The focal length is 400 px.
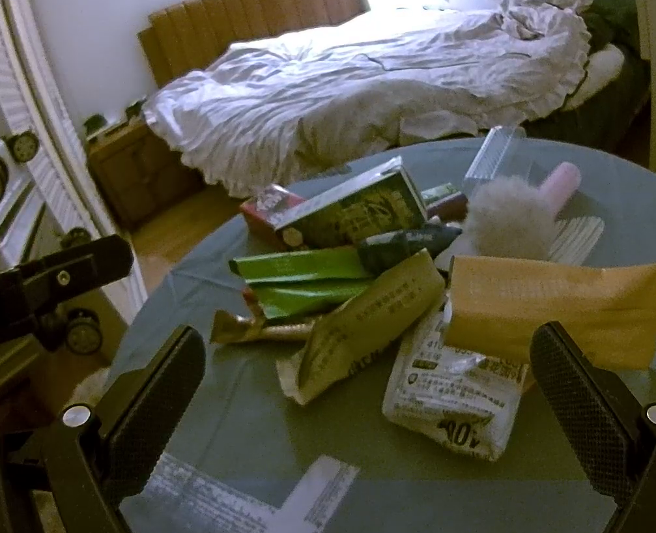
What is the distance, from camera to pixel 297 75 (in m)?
1.693

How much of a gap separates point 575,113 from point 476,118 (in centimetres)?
36.0

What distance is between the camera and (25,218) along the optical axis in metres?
0.479

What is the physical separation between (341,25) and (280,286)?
2778 millimetres

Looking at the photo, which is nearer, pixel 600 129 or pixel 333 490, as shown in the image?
pixel 333 490

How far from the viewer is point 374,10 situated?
2.416 meters

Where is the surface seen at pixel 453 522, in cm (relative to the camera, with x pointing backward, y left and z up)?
(-16.7, -5.9, -13.1)

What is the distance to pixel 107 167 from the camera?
1.785 metres

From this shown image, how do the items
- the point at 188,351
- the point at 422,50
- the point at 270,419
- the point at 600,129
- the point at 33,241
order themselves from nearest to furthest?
1. the point at 188,351
2. the point at 270,419
3. the point at 33,241
4. the point at 600,129
5. the point at 422,50

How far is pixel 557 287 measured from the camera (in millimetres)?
169

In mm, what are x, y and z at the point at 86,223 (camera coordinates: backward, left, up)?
(-1277, 884, 130)

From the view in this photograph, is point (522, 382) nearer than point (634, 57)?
Yes

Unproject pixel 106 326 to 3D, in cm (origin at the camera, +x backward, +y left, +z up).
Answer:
(-77.4, 48.0, -14.1)

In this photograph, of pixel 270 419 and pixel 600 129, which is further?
pixel 600 129

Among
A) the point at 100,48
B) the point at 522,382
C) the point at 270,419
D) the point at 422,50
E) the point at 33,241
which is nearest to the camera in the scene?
the point at 522,382

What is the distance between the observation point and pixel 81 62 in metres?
1.785

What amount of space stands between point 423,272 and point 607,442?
0.572ft

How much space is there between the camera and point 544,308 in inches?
6.44

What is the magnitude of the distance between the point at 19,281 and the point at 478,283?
0.186 metres

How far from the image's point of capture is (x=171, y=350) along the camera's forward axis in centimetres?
9.7

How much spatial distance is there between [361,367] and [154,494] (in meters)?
0.166

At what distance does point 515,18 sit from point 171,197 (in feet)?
6.092

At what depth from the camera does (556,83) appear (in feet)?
2.653
